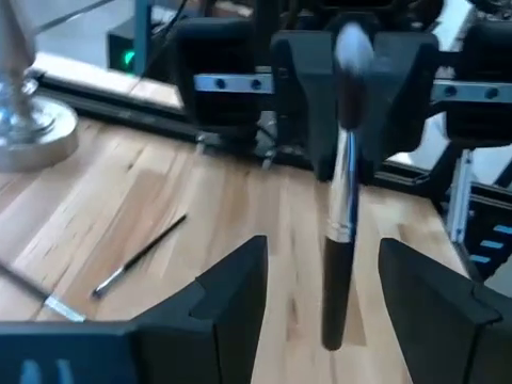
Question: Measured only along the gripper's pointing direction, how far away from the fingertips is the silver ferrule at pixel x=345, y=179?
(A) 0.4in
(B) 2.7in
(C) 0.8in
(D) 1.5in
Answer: C

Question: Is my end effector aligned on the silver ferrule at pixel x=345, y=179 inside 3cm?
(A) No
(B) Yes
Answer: B

